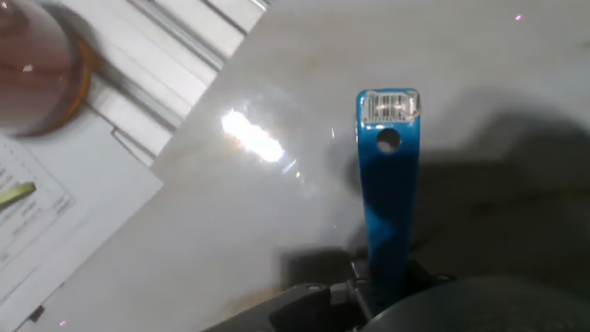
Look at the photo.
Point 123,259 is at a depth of 26cm.
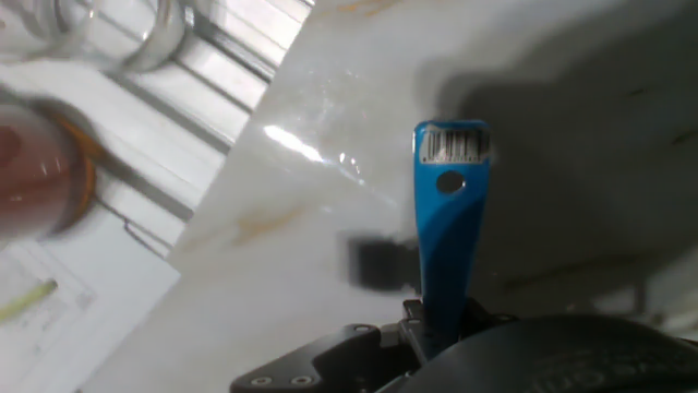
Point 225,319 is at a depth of 28cm.
